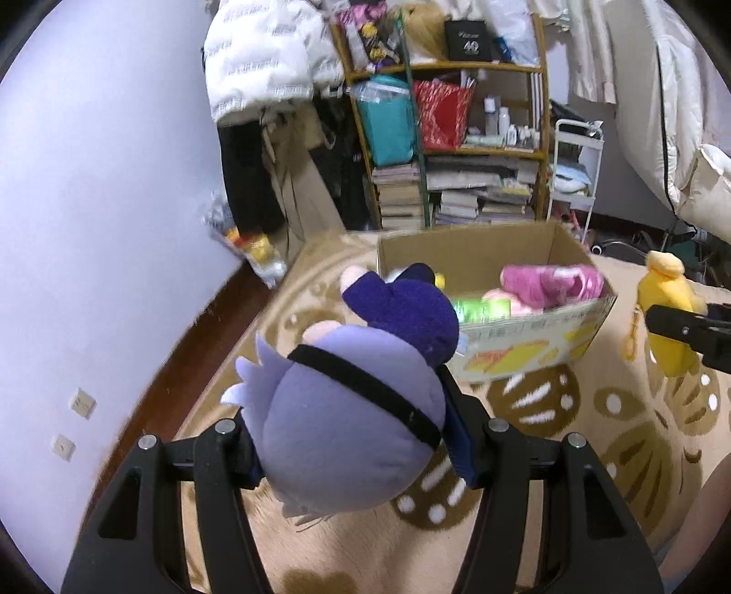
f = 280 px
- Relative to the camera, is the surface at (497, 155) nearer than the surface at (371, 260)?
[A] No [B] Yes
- A
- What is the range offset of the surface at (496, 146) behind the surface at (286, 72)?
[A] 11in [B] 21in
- A
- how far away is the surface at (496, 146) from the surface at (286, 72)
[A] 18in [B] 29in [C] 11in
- B
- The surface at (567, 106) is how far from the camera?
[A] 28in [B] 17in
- A
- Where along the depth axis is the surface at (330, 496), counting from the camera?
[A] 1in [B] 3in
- B
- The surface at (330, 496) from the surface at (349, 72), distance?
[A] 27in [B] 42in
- B
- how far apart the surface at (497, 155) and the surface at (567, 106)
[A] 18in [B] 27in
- A
